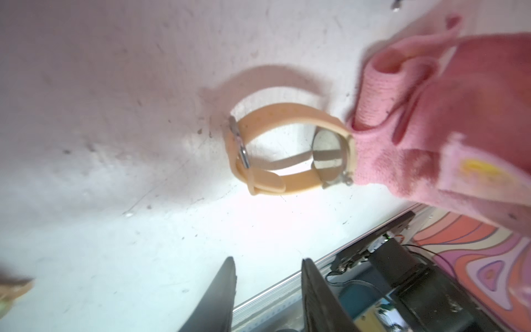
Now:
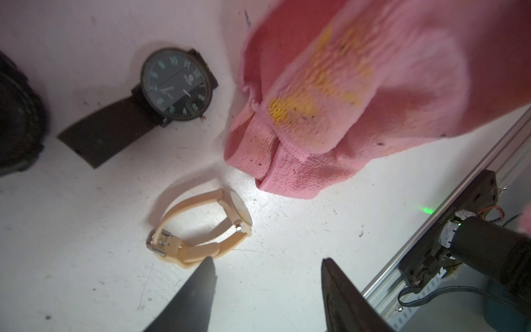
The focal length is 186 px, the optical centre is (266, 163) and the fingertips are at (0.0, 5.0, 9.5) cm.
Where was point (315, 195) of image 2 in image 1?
[368, 183]
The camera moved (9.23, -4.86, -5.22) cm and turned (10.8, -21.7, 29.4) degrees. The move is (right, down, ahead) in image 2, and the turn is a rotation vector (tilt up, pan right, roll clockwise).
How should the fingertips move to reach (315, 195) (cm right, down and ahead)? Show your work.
Same point in image 1: (368, 183)
Lens distortion: small
With the camera's turn undone = (368, 183) rotated by (-10.8, 21.7, -29.4) degrees = (496, 135)
Parallax in x = 496 - 315 = 181 px
Pixels from centre = 496 - 266 = 230 px
Depth = (focal length * move right - pixels from centre * move ahead) / parallax = (186 * 9.23 - 230 * (-5.22)) / 181 = (1716.78 - (-1200.6)) / 181 = 2917.38 / 181 = 16.1 cm
Right of the camera ≈ 4.2 cm
Down from the camera ≈ 2.5 cm
Offset = (right, down, depth) - fingertips = (4.2, 2.5, 16.1) - (0.0, 5.0, 9.5) = (4.2, -2.5, 6.6) cm
Would closing now pinch that exact spot? no
